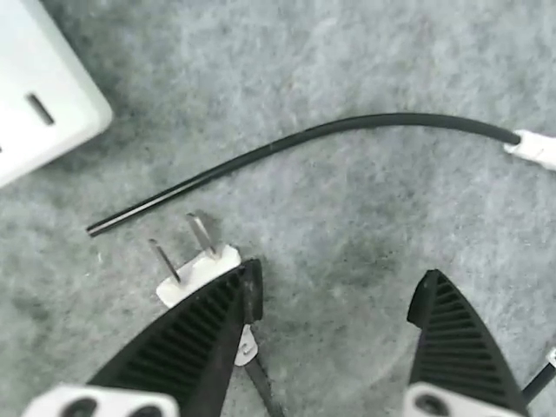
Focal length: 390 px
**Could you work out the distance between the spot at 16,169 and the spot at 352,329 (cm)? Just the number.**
11.4

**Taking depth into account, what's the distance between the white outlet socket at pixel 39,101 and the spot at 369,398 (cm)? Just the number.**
14.9

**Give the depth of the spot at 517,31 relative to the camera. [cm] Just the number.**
12.4

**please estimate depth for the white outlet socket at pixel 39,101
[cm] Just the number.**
8.1

